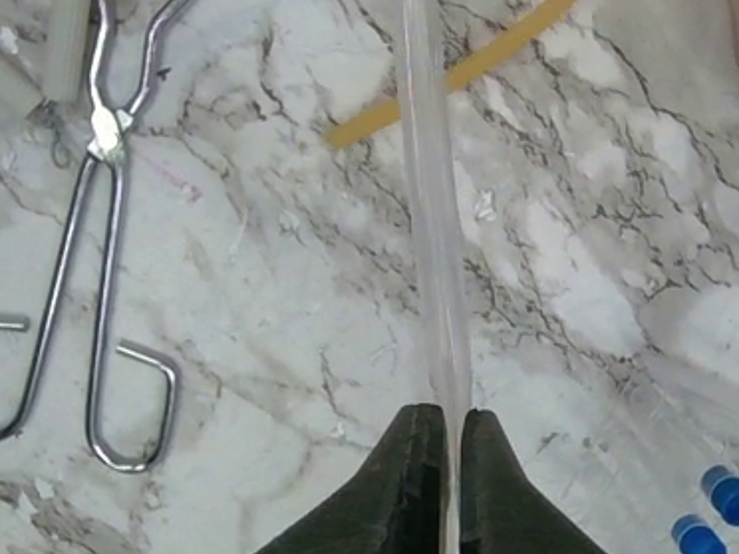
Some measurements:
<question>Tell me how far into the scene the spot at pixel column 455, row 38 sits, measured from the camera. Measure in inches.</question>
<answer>Estimated at 11.4 in.</answer>
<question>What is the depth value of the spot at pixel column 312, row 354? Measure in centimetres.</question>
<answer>About 32.0 cm.</answer>
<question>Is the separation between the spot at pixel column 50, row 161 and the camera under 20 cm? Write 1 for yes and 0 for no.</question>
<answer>0</answer>
